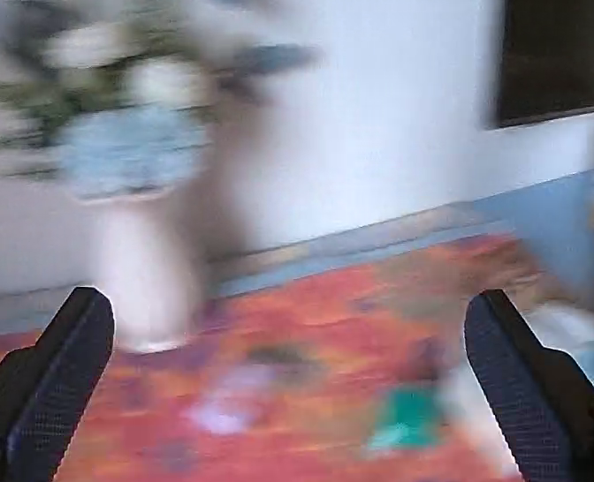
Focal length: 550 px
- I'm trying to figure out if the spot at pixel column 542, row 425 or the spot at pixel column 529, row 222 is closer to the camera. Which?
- The spot at pixel column 542, row 425
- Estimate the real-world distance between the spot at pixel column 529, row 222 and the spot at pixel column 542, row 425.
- 0.625 m
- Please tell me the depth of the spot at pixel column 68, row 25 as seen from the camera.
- 0.381 m
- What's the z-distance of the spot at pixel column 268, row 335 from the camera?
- 0.502 m
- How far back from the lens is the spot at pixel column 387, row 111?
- 0.574 m
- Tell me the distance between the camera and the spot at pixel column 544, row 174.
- 0.714 m
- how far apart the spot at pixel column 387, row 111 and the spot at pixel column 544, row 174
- 0.295 m
